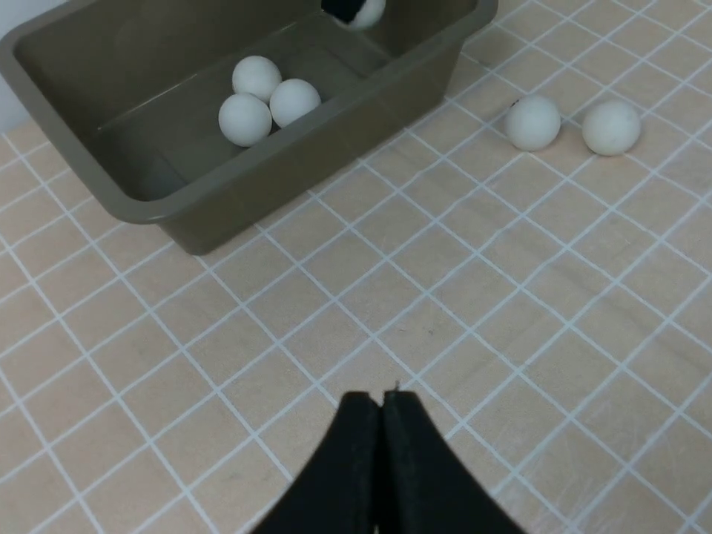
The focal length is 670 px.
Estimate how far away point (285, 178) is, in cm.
45.5
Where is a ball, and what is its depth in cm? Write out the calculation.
Pixel: (532, 119)
Opposite edges: (520, 99), (544, 147)
Size in pixels = sqrt((544 - 520)**2 + (147 - 99)**2) = 54 px
Actual size ~ 3.9 cm
Distance = focal length * actual size / size in pixels = 670 * 3.9 / 54 = 48.4 cm
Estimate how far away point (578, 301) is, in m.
0.433
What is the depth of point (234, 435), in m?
0.396
